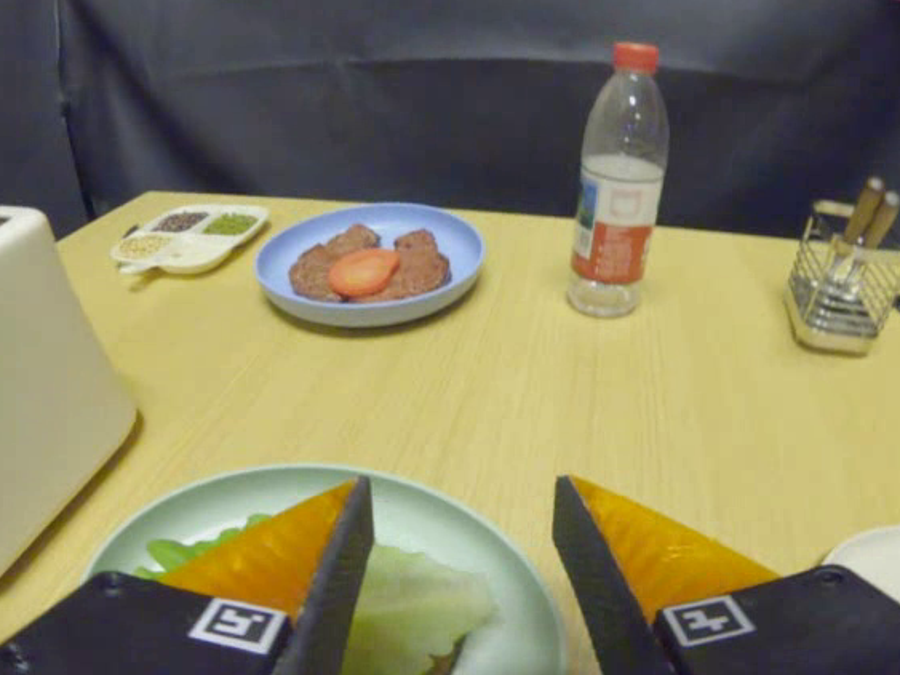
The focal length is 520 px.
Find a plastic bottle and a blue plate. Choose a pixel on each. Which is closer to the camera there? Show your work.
Plastic bottle: pixel (624, 154), depth: about 34.5 cm
Blue plate: pixel (390, 218), depth: about 55.2 cm
Compare the depths: 34.5 < 55.2
Closer to the camera: plastic bottle
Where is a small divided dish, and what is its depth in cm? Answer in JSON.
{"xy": [191, 234], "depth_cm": 54.7}
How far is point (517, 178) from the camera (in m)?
0.722
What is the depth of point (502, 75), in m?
0.658
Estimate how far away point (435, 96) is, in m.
0.686
